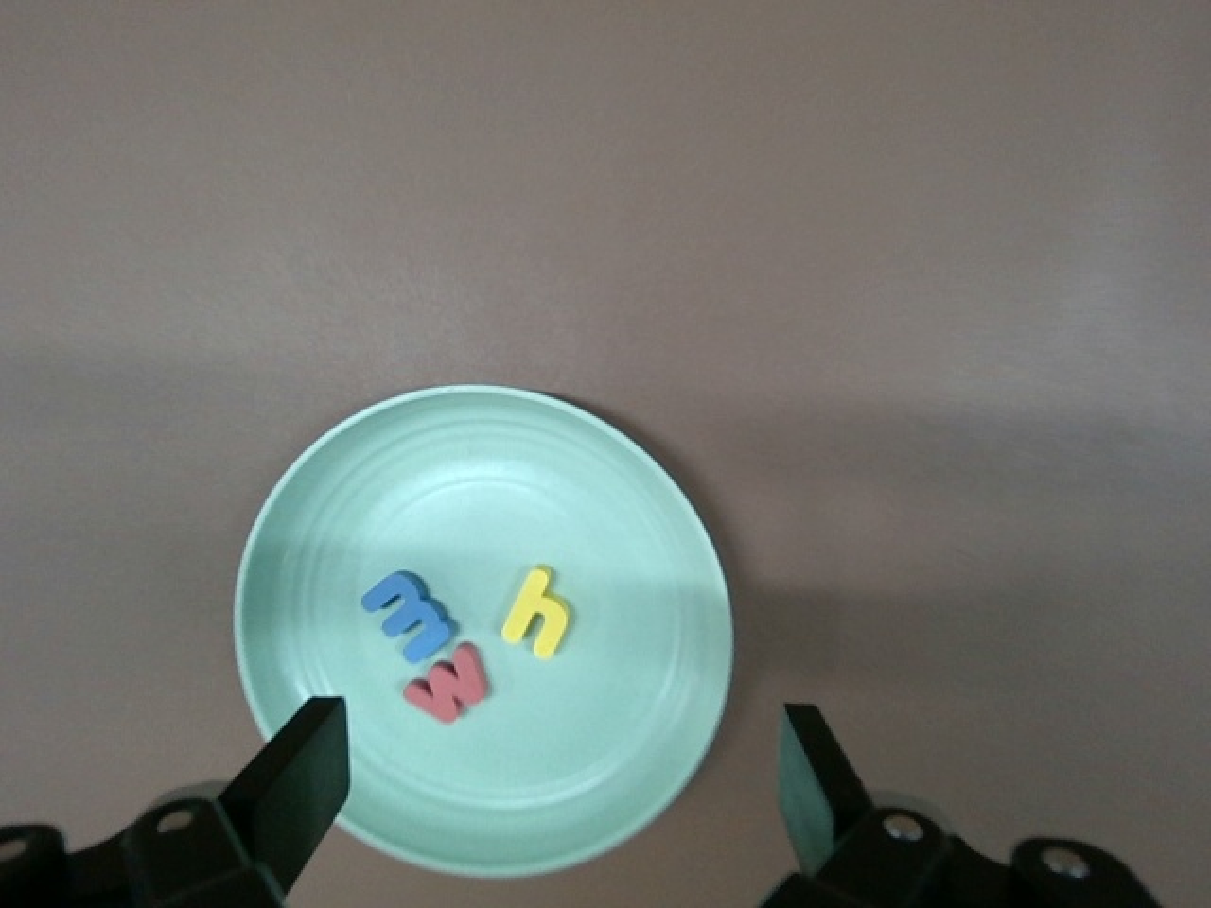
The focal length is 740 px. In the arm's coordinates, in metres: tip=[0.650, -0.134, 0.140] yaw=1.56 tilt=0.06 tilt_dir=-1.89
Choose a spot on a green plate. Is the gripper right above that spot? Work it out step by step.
Green plate: pixel (464, 487)
Spot straight below the gripper: (607, 589)
Error right in the image ≈ -0.058 m
Error up in the image ≈ 0.043 m
Image right, in the arm's axes = (cos(yaw), sin(yaw)) = (cos(1.56), sin(1.56)) = (0.011, 1.000)
Image up, in the arm's axes = (-sin(yaw), cos(yaw)) = (-1.000, 0.011)
Move = error right × image right + error up × image up = -0.058 × (0.011, 1.000) + 0.043 × (-1.000, 0.011) = (-0.044, -0.058) m
Goal = tip + move = (0.650, -0.134) + (-0.044, -0.058) = (0.606, -0.192) m
Length of the move = √((-0.044)² + (-0.058)²) = 0.073 m
Lined up (within 0.02 m)? 0.073 ≥ 0.02, so no
